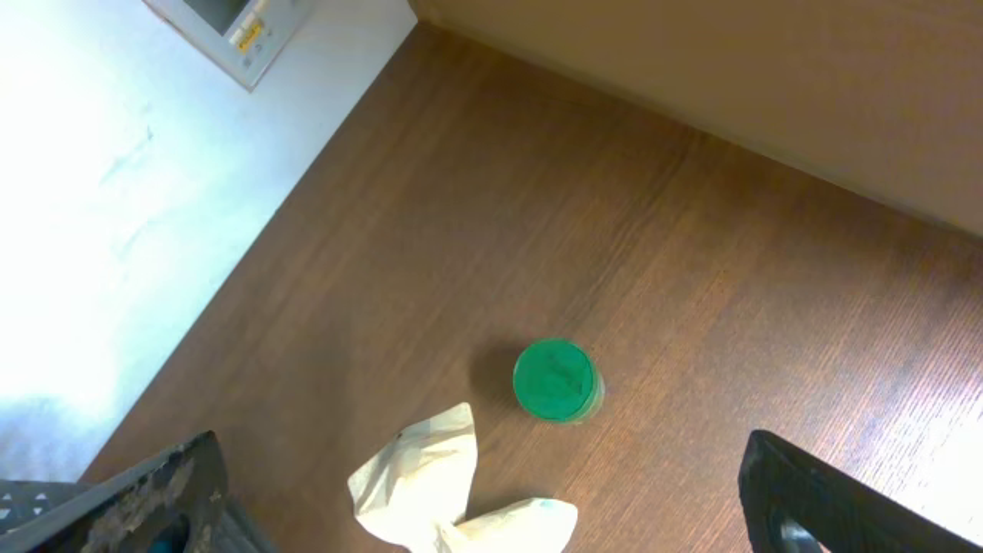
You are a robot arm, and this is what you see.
distance from fingertips to the green lid @ <555, 378>?
The gap is 0.314 m.
